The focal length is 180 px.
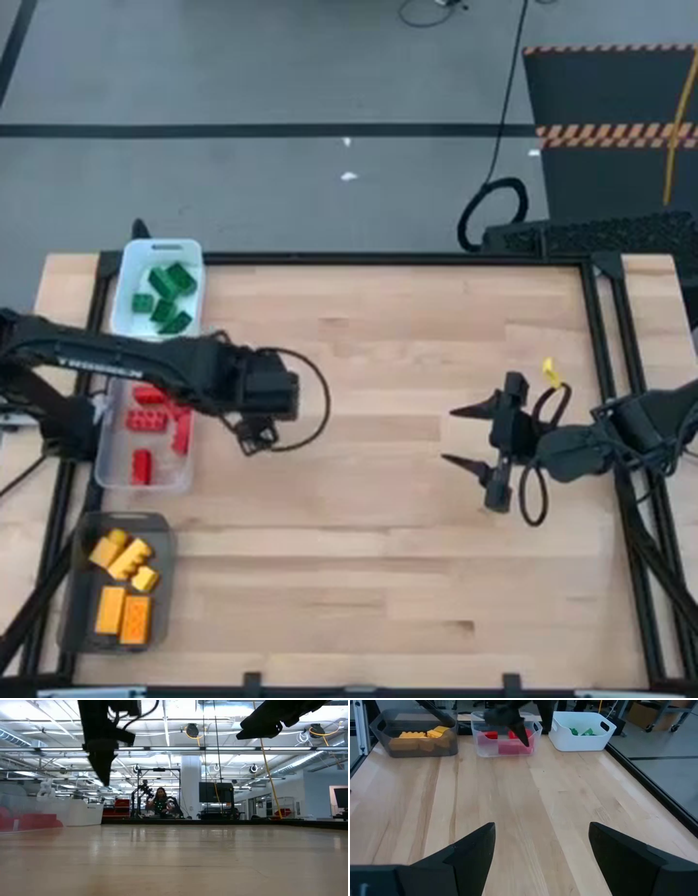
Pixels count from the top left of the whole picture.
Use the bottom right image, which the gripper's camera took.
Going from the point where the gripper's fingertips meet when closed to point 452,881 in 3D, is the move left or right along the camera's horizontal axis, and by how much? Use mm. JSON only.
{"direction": "left", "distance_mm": 34}

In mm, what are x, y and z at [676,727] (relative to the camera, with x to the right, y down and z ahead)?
(2659, -1256, 3059)

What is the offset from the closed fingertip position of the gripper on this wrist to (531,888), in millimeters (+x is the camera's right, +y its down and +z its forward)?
(-1, 111, 146)

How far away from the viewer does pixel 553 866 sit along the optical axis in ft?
0.93

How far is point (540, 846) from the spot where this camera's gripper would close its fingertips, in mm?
208

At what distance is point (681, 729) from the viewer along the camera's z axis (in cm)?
319.7

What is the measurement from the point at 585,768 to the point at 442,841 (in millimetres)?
403

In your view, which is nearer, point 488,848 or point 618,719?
point 488,848

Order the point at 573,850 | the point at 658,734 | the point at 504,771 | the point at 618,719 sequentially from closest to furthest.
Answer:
the point at 573,850, the point at 504,771, the point at 618,719, the point at 658,734

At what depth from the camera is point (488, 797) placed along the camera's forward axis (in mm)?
377

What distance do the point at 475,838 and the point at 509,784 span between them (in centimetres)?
33.7

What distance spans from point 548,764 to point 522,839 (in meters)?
0.26

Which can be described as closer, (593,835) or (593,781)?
(593,835)

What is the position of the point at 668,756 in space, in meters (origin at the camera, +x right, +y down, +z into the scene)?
(1.969, -0.581, 2.390)

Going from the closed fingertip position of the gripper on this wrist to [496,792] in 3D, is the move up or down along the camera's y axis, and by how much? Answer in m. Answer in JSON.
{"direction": "up", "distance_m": 0.033}

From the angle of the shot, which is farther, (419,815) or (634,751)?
(634,751)

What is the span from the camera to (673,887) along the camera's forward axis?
52 millimetres

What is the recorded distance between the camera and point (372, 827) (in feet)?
0.98

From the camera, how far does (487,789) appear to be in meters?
0.40

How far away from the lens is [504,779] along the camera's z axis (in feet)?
1.40

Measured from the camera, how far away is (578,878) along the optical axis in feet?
0.90

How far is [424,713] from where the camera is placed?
0.52 meters

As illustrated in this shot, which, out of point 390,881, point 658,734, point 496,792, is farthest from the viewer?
point 658,734

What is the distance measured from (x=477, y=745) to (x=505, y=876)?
1.114 feet

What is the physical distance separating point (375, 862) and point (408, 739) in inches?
11.69

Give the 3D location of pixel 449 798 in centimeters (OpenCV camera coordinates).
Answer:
(-15.6, -0.2, 36.5)

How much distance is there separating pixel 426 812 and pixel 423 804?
24 mm
